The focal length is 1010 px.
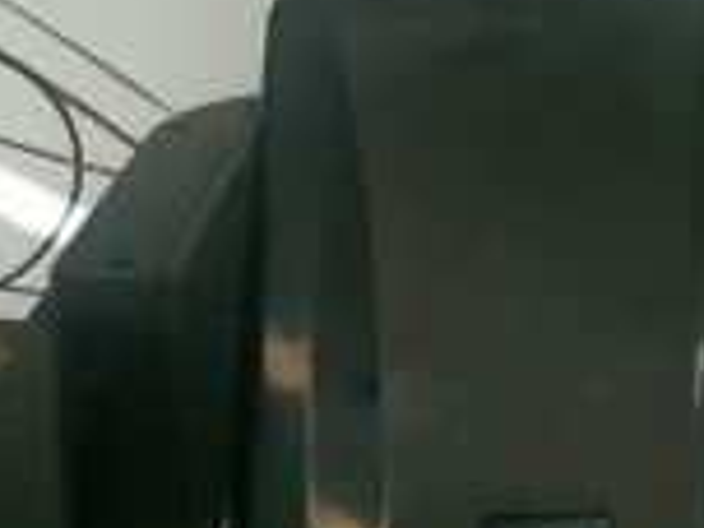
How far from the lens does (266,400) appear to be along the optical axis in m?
0.083

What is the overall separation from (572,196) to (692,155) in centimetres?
1.2

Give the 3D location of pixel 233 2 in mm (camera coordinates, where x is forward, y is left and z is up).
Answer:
(135, 16, 35)

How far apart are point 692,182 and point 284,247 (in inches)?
1.40

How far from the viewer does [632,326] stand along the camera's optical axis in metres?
0.080

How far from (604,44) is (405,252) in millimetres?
28

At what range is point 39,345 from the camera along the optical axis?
73 mm

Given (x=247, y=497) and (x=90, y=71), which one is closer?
(x=247, y=497)

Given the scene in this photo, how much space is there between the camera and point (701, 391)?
0.255 feet

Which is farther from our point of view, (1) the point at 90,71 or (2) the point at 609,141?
(1) the point at 90,71

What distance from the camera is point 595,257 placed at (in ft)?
0.270

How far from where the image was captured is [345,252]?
85 millimetres

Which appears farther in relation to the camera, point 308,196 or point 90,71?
point 90,71

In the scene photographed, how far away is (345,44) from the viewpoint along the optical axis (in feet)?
0.305

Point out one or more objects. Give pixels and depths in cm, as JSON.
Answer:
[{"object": "black eraser", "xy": [525, 326], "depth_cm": 8.0}]

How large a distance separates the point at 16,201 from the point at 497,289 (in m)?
0.072

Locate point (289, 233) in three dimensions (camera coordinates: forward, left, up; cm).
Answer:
(8.8, 0.5, 0.3)

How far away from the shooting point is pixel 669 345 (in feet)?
0.259
